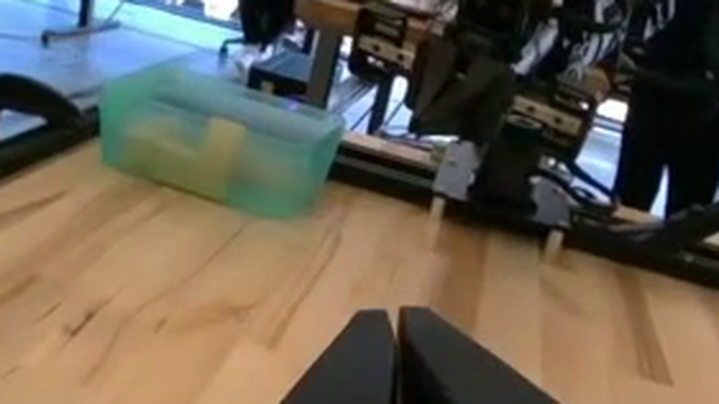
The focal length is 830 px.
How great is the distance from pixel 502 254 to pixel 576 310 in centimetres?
9.3

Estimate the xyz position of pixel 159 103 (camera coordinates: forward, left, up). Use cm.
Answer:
(66.2, 16.2, 7.9)

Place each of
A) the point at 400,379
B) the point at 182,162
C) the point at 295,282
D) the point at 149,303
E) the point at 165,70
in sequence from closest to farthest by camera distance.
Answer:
the point at 400,379 < the point at 149,303 < the point at 295,282 < the point at 182,162 < the point at 165,70

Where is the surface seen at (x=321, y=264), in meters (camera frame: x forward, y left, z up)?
(0.596, 0.029, -0.045)

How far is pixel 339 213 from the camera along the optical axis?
0.700m

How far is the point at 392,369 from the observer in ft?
0.282

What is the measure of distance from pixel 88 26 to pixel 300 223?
4.451m

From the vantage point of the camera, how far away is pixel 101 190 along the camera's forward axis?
2.051ft

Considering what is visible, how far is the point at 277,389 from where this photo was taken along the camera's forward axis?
0.436 meters

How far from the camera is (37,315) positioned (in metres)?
0.444

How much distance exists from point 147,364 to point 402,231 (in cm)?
31.4

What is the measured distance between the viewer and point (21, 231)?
20.89 inches

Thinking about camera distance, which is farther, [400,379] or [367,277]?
[367,277]

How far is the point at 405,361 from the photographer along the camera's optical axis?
90mm

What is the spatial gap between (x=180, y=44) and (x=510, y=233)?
4.381m

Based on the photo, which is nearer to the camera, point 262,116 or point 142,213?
point 142,213

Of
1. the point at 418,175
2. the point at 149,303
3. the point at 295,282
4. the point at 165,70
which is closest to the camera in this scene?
the point at 149,303

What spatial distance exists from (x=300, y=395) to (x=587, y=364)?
1.648 ft

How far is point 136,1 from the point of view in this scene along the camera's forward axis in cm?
492.5

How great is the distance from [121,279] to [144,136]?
7.38 inches

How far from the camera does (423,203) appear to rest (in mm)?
771

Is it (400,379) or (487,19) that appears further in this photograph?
(487,19)

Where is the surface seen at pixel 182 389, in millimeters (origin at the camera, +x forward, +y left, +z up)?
(415, 90, -95)
